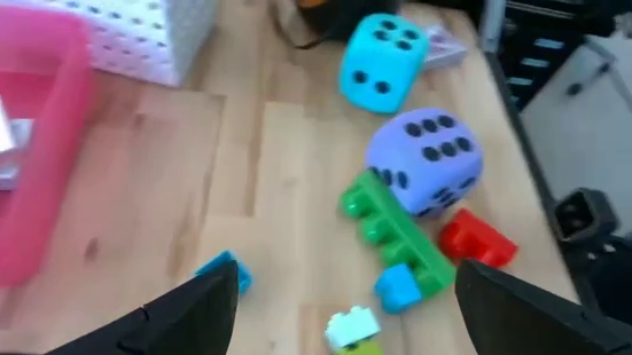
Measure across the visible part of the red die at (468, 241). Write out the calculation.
True size ≈ 6.1 cm
Edge pixels: (446, 225), (501, 266)
Apparent size = sqrt((501 - 446)^2 + (266 - 225)^2) = 69 px
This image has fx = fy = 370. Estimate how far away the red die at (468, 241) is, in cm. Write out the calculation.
Depth = focal length * true size / apparent size = 370 * 6.1 / 69 = 32.7 cm
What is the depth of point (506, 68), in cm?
70.9
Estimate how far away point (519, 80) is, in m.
0.731
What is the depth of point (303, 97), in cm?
43.9
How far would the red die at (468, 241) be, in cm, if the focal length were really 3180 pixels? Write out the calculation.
Depth = focal length * true size / apparent size = 3180 * 6.1 / 69 = 281.1 cm
